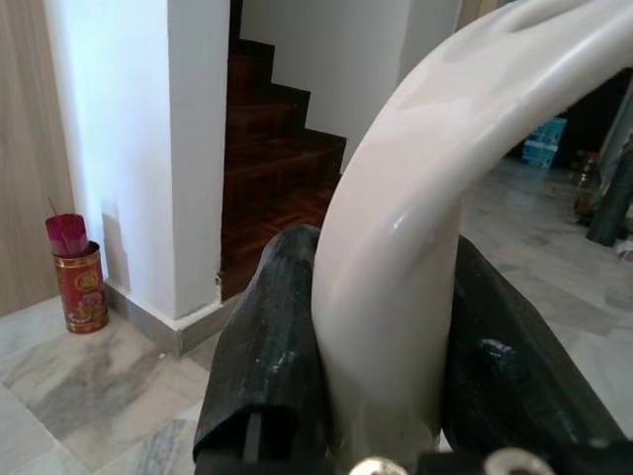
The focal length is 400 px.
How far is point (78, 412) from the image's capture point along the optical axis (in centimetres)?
81.2

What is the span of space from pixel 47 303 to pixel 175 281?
17.80 inches

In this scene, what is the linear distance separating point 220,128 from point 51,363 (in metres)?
0.658

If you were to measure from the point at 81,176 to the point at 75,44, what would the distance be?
1.034 ft

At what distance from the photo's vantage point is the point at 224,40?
0.798 meters

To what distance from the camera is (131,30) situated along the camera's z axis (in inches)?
30.23

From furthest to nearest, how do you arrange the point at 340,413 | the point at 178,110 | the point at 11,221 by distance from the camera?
the point at 11,221, the point at 178,110, the point at 340,413

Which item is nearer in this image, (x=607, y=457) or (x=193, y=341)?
(x=607, y=457)

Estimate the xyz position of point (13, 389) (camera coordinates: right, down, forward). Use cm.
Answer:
(-64.3, 33.1, 83.7)

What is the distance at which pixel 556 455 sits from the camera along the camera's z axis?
0.226 feet

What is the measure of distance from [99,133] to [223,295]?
487 mm

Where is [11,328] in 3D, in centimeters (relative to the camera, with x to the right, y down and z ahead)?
(-75.9, 23.6, 98.0)

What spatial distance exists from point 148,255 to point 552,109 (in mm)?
981

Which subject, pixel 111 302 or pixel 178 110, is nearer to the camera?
pixel 178 110

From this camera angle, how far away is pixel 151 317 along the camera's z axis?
3.222ft

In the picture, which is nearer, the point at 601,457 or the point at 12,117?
the point at 601,457

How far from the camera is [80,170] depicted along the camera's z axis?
1.010 meters

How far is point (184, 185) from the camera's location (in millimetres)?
836

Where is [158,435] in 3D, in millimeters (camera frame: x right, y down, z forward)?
(-318, 407, 790)

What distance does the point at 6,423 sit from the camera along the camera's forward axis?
0.777 meters

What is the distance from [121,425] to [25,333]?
388 millimetres

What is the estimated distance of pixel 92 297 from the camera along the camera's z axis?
96.9 centimetres

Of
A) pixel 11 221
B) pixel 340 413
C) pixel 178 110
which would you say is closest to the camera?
pixel 340 413
